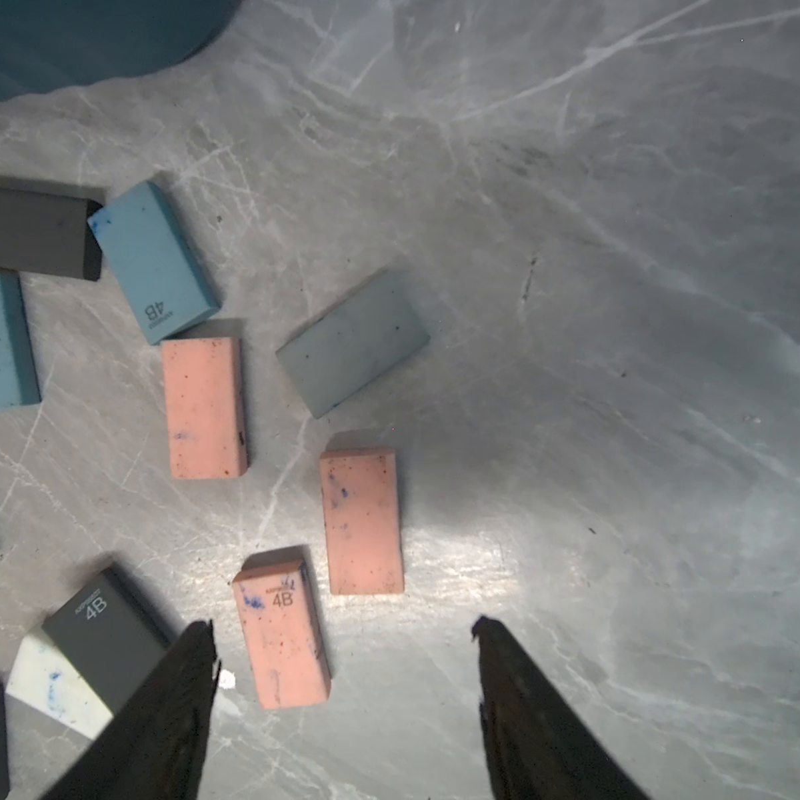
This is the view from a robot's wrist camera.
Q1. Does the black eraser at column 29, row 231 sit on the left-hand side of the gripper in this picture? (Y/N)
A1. Y

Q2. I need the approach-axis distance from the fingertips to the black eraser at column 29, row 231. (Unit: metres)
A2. 0.095 meters

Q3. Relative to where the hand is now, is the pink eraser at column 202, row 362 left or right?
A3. Left

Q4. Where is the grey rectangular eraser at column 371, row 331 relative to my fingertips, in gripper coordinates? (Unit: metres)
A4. Right by 0.007 meters; up by 0.040 meters; forward by 0.072 meters

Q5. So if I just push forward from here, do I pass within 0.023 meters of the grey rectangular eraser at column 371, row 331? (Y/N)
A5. N

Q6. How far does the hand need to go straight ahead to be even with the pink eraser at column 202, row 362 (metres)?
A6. 0.073 meters

